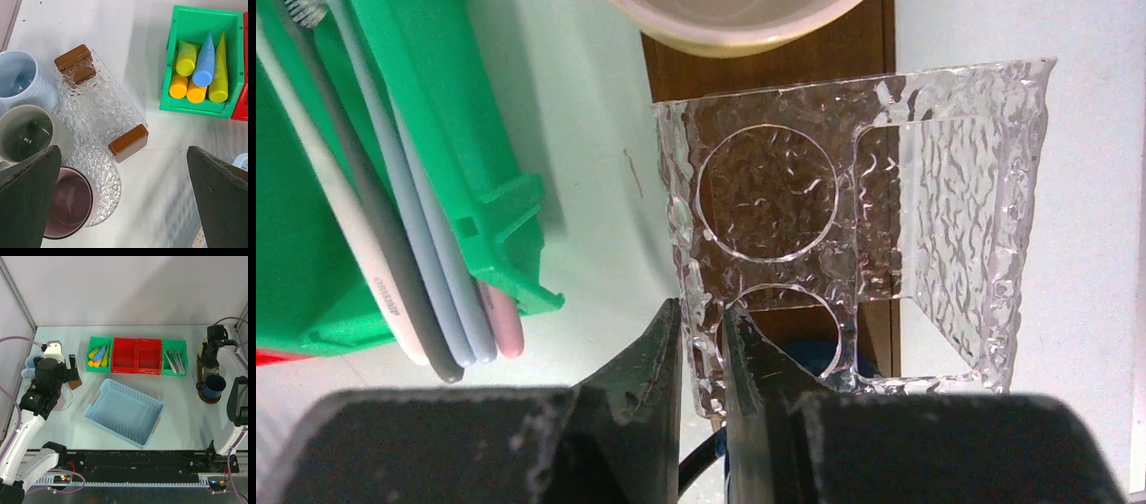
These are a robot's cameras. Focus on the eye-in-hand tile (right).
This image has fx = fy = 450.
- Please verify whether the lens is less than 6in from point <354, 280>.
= No.
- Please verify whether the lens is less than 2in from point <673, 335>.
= No.
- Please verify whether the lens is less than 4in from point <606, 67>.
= No.
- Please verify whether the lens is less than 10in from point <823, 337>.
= Yes.
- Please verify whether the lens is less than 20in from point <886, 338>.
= Yes.
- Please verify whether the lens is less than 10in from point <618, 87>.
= Yes.
